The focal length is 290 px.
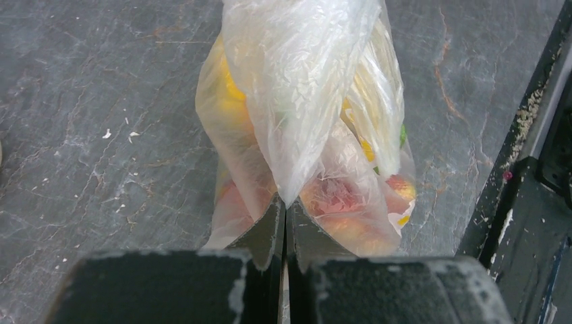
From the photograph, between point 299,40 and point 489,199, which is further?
point 489,199

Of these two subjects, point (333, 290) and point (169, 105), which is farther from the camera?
point (169, 105)

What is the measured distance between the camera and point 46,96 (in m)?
0.292

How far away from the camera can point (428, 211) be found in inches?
11.86

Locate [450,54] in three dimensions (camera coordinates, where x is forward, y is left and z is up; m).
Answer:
(0.381, -0.210, 0.143)

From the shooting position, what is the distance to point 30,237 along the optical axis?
0.811 ft

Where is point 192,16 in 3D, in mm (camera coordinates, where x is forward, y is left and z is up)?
(350, 118, 177)

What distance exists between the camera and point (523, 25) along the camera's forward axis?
418 millimetres

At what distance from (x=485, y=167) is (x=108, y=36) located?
450 mm

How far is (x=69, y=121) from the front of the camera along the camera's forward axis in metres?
0.286

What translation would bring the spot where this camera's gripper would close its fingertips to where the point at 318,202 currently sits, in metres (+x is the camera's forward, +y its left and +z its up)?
(0.018, -0.018, -0.004)

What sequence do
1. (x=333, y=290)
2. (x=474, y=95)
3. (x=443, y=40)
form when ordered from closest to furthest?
(x=333, y=290) < (x=474, y=95) < (x=443, y=40)

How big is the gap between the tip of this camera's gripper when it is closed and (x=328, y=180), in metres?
0.030

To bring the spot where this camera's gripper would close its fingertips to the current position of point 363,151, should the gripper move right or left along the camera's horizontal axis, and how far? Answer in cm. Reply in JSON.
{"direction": "right", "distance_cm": 4.6}

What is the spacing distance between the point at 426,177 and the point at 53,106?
1.286ft

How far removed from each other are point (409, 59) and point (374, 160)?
246 mm

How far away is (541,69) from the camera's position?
394mm

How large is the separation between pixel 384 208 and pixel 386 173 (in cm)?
2.4

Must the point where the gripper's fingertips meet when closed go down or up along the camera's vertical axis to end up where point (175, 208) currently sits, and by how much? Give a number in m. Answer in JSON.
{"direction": "down", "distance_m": 0.024}

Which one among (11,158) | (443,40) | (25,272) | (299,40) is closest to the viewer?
(299,40)

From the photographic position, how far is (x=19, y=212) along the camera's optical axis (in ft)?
0.830

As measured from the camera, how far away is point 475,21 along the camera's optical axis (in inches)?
16.12

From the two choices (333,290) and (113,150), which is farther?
(113,150)

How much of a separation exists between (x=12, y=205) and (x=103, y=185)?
74 millimetres

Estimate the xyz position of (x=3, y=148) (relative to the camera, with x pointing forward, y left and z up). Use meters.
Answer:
(0.269, 0.267, 0.013)

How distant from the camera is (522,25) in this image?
0.419 metres

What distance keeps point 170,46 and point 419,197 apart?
1.052 feet
